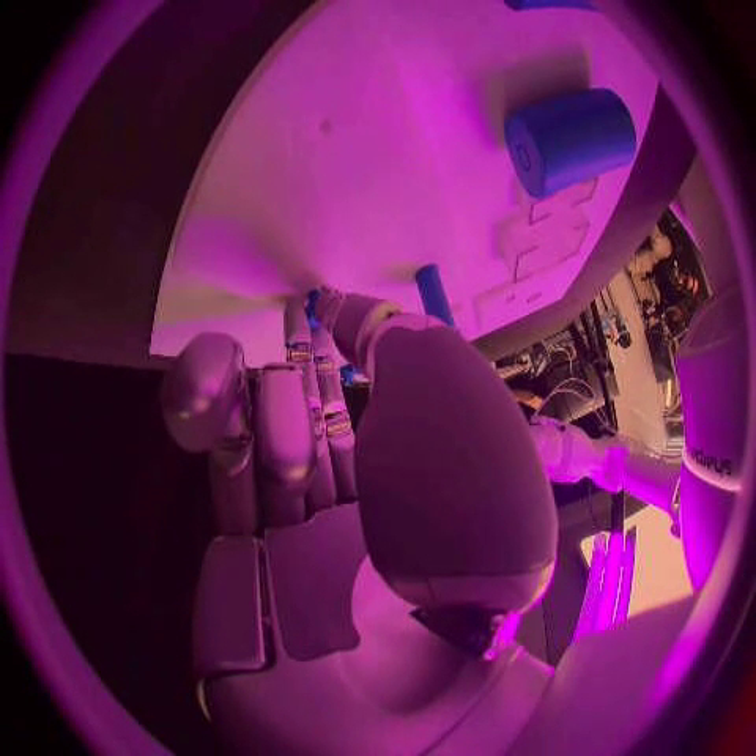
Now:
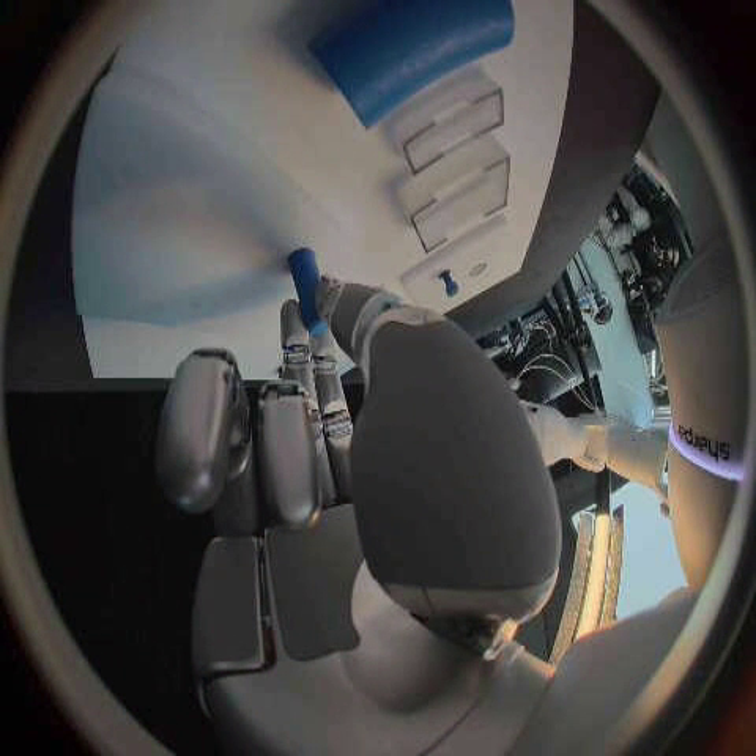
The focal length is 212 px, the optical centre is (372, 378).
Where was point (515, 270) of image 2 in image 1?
[559, 297]
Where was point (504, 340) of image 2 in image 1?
[525, 359]
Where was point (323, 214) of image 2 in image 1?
[452, 238]
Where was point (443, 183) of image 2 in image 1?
[544, 234]
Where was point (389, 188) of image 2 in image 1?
[503, 227]
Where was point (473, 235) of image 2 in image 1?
[541, 270]
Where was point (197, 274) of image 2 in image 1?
[325, 263]
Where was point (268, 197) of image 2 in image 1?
[422, 211]
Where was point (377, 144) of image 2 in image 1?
[509, 193]
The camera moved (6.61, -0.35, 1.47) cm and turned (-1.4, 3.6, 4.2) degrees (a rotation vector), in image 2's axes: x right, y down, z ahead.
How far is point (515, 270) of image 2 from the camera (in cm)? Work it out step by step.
In image 1: (559, 297)
Lens distortion: too large to triangulate
Depth by eye ≈ 26.8 cm
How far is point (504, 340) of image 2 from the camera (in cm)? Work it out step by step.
In image 1: (525, 359)
Lens distortion: too large to triangulate
Depth by eye ≈ 150.4 cm
